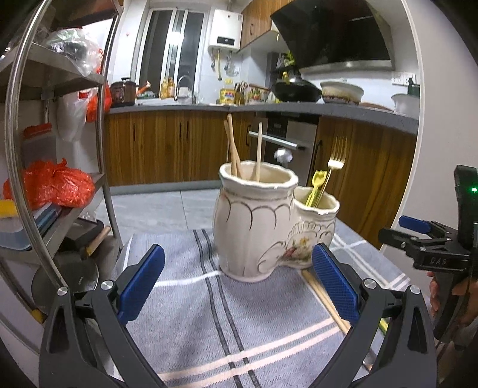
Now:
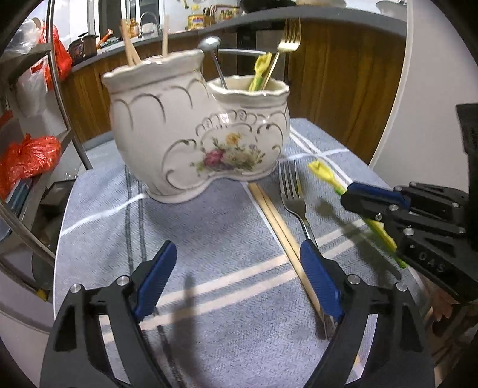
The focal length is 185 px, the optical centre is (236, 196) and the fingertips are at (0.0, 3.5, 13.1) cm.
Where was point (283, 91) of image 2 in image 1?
[337, 208]
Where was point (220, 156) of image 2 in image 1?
[292, 252]
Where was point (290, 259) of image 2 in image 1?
[335, 319]
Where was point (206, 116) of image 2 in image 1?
[294, 225]
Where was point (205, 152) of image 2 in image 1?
[286, 249]
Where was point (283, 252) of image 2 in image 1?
[330, 316]
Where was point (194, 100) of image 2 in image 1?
[291, 214]
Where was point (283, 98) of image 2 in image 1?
[336, 213]
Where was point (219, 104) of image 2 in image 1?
[299, 216]
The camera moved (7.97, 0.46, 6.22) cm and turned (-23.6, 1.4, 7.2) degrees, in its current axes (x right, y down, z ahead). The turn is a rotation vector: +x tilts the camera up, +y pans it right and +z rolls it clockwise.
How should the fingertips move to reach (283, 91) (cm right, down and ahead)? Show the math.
In image 1: (337, 208)
Lens distortion: too large to triangulate
Estimated depth ≈ 13.6 cm
Right of the camera ≈ 4.0 cm
Down from the camera ≈ -9.0 cm
From the fingertips = (right, down, depth) − fingertips = (4.0, -9.0, 13.6) − (0.0, 3.5, 13.1) = (4.0, -12.5, 0.5) cm
Would closing now pinch that exact spot? no
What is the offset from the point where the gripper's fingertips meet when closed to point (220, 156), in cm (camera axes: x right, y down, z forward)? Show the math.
In image 1: (292, 252)
Lens distortion: too large to triangulate
Estimated depth ≈ 15.9 cm
Right of the camera = (x − centre x) × depth ÷ focal length = (220 − 236) × 15.9 ÷ 185 = -1.4 cm
Down from the camera = (y − centre y) × depth ÷ focal length = (156 − 196) × 15.9 ÷ 185 = -3.4 cm
From the fingertips = (right, down, depth) − fingertips = (-1.4, -3.4, 15.9) − (0.0, 3.5, 13.1) = (-1.4, -6.9, 2.8) cm
Would closing now pinch that exact spot? no
